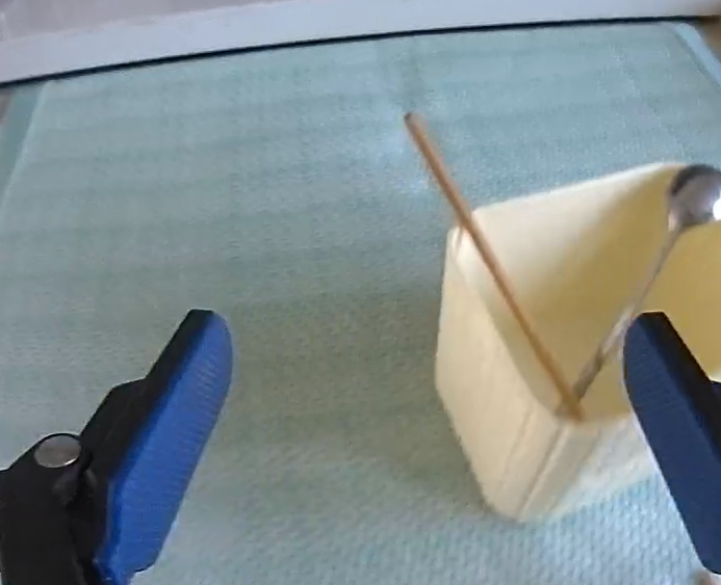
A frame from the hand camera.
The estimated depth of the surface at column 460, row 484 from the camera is three hundred forty-eight millimetres.
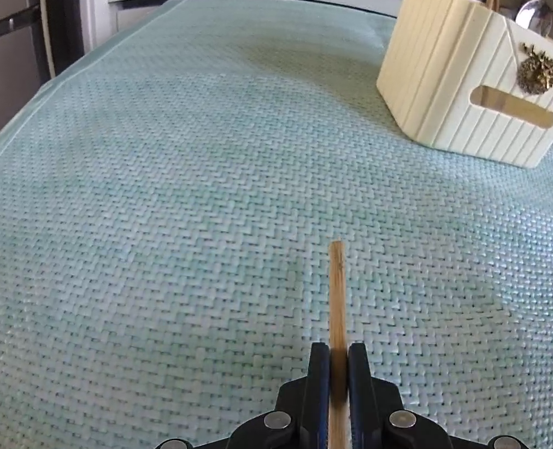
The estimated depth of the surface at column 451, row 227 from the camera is one hundred eighty-five millimetres.
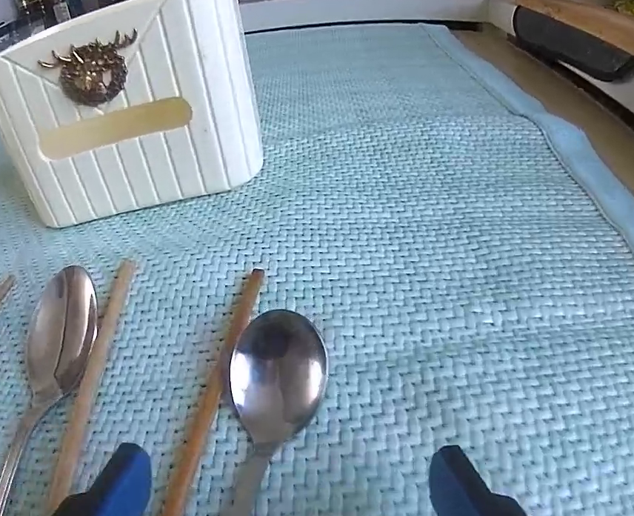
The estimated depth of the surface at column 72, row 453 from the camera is one hundred thirty-seven millimetres.
